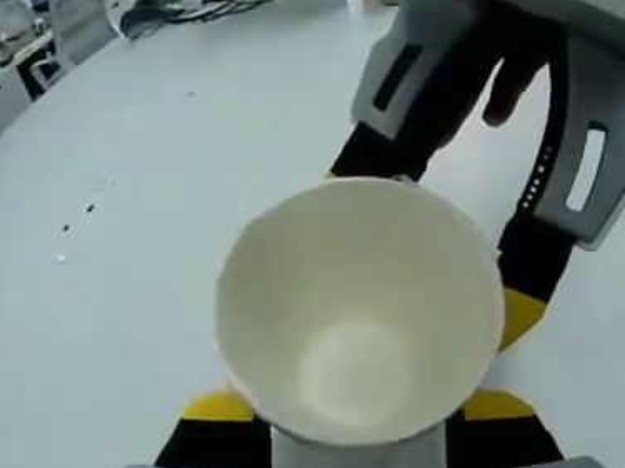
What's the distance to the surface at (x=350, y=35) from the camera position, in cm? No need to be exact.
It's about 47 cm away.
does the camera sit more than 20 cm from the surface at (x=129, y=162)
yes
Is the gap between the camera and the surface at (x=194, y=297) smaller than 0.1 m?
no
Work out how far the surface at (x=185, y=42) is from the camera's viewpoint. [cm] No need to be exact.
Roughly 59 cm from the viewpoint.
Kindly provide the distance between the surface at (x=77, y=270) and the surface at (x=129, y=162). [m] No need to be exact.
That's roughly 0.14 m.
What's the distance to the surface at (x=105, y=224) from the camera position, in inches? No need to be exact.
Somewhere near 11 in.
